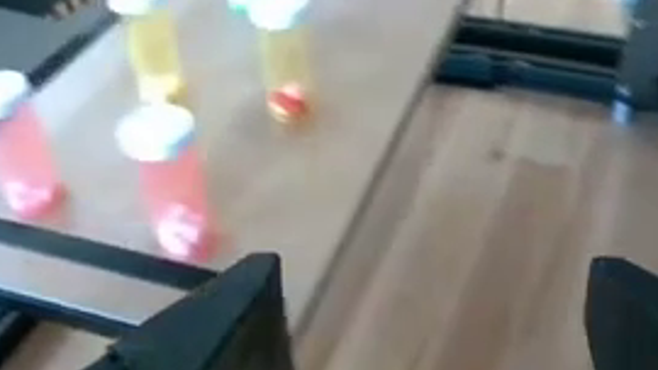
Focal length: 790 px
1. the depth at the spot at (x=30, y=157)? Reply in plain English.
The distance between the lens and the spot at (x=30, y=157) is 0.343 m.
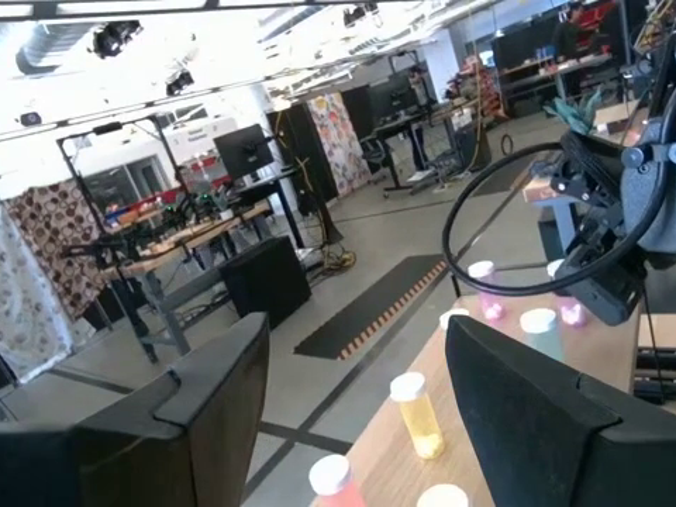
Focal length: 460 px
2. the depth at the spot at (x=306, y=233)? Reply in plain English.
The distance between the lens and the spot at (x=306, y=233) is 4.869 m.
